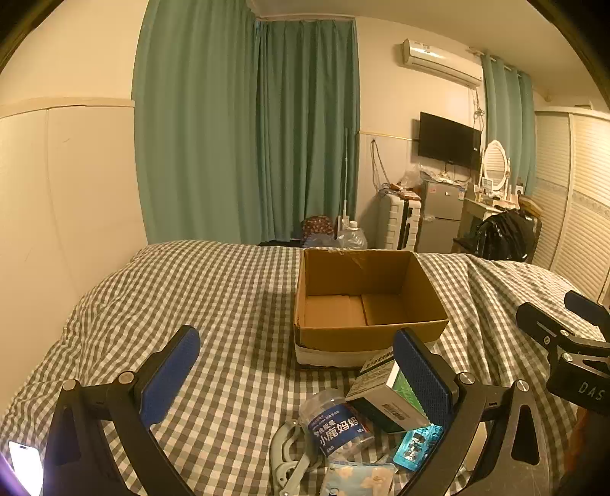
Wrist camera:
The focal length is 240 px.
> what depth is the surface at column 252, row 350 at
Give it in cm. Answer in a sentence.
The surface at column 252, row 350 lies at roughly 34.6 centimeters from the camera.
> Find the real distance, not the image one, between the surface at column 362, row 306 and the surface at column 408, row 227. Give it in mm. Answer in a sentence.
distance from the surface at column 362, row 306 to the surface at column 408, row 227 is roughly 1505 millimeters
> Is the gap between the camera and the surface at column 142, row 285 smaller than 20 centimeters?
no
